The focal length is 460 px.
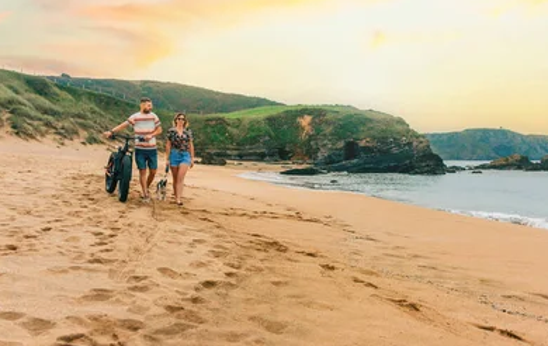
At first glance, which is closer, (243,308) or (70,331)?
(70,331)

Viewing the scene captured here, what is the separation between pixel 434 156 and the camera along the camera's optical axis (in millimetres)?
73249

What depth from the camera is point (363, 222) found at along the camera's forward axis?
11.8 m

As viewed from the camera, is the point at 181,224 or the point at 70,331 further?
the point at 181,224

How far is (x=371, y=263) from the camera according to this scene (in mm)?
7177

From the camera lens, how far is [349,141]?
77371 mm

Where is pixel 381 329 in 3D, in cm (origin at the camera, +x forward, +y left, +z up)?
(392, -89, -130)

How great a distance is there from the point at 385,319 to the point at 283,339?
1095 millimetres

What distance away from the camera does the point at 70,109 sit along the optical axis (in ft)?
184

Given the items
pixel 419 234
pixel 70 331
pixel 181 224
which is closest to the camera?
pixel 70 331

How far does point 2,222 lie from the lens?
21.5ft

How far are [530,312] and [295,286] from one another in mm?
2556

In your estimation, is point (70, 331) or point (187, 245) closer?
point (70, 331)

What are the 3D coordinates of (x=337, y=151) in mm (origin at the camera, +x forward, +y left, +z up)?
(77415, -10828, 3757)

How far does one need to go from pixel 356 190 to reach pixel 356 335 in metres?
23.3

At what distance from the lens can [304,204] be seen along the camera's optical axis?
588 inches

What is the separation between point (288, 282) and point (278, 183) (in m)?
23.4

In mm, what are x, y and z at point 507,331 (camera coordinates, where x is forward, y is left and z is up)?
(4339, -2151, -1445)

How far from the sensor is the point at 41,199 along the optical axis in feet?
28.9

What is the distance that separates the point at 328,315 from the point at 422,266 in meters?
3.52

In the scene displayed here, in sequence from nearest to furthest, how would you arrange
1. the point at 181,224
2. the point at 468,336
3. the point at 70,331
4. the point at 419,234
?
the point at 70,331 < the point at 468,336 < the point at 181,224 < the point at 419,234

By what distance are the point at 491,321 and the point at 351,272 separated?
1911 mm

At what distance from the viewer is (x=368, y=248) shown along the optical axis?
845 cm
